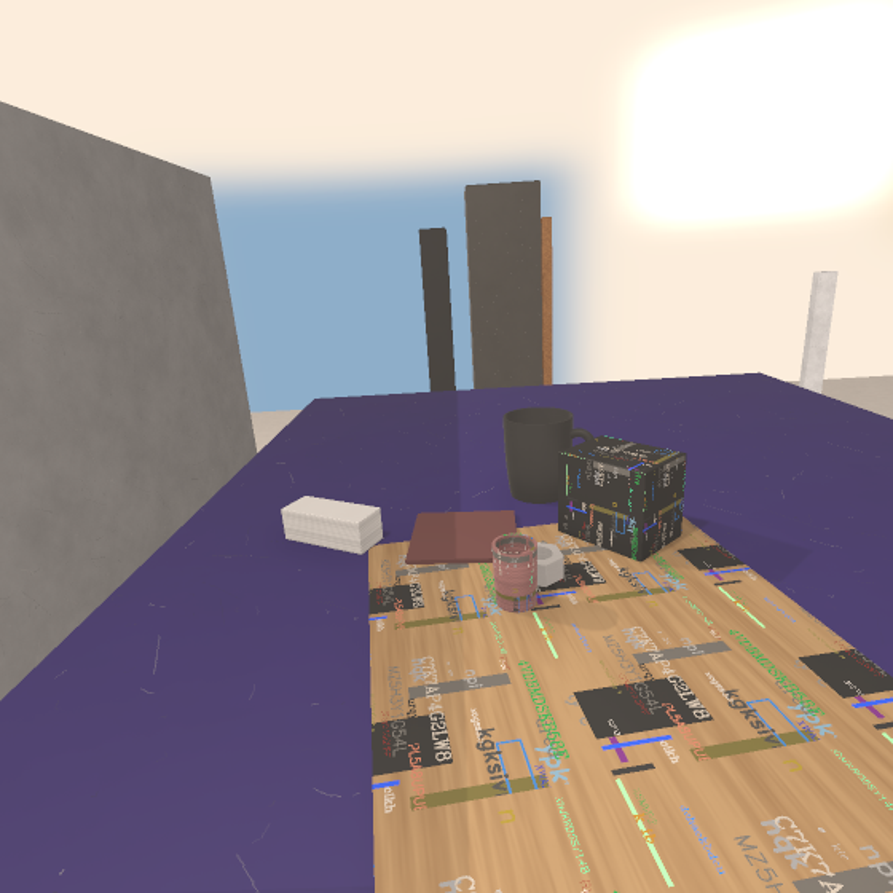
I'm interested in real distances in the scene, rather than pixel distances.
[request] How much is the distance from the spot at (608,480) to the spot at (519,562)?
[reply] 5.2 inches
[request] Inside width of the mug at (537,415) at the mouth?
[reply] 2.9 inches
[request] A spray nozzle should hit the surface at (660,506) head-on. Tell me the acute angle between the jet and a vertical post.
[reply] 90°
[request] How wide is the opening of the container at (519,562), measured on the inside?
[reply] 1.2 inches
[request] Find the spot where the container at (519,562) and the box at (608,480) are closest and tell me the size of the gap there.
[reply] 4.0 inches
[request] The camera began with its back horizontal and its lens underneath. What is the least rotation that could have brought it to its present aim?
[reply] 72°
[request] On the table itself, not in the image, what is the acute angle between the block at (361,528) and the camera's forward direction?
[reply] 62°
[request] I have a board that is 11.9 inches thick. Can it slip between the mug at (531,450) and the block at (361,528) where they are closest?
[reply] Nope
